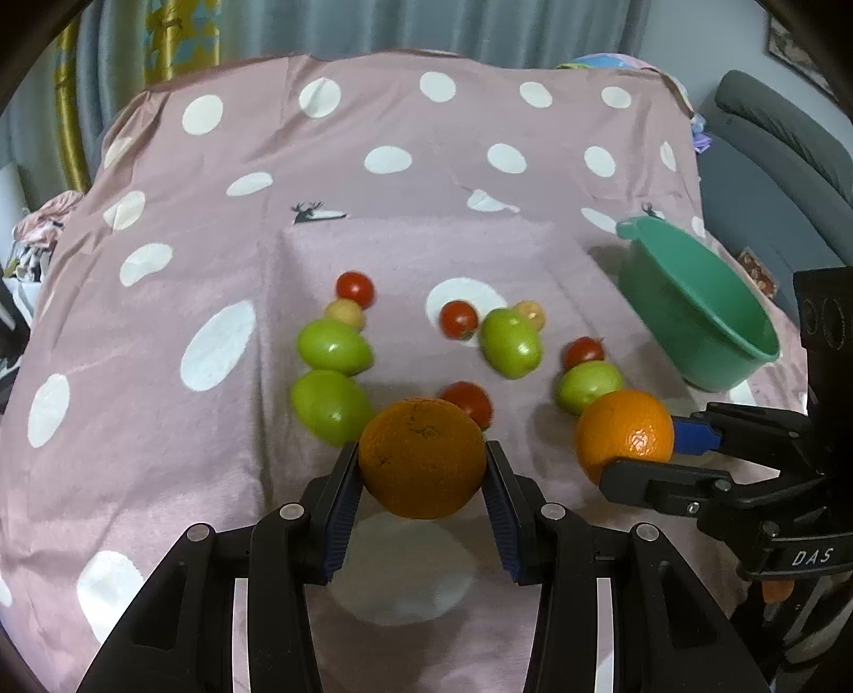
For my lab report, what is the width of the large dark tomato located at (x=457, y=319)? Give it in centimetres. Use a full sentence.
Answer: The large dark tomato located at (x=457, y=319) is roughly 2.7 centimetres across.
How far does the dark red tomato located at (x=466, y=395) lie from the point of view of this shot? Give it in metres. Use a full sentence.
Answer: In this image, the depth of the dark red tomato located at (x=466, y=395) is roughly 0.177 metres.
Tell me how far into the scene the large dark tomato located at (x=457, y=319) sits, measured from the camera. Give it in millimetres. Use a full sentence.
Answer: Along the camera's viewing axis, the large dark tomato located at (x=457, y=319) is 220 millimetres out.
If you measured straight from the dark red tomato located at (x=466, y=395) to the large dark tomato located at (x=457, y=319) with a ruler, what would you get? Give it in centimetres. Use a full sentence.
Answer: Taking depth into account, the dark red tomato located at (x=466, y=395) and the large dark tomato located at (x=457, y=319) are 6.4 centimetres apart.
